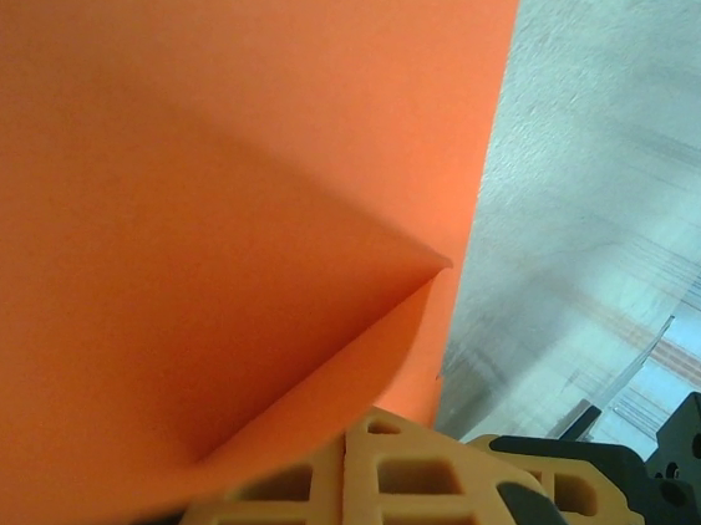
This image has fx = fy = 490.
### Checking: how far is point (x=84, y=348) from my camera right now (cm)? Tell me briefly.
Estimated at 4.6 centimeters.

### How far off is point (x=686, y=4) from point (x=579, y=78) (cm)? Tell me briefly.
About 4.1 centimeters, straight-line.

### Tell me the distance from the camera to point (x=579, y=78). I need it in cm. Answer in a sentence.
I'd say 8.9 centimeters.

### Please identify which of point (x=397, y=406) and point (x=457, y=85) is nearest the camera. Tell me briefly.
point (x=457, y=85)

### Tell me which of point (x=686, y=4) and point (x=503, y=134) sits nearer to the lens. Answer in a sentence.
The closer one is point (x=503, y=134).

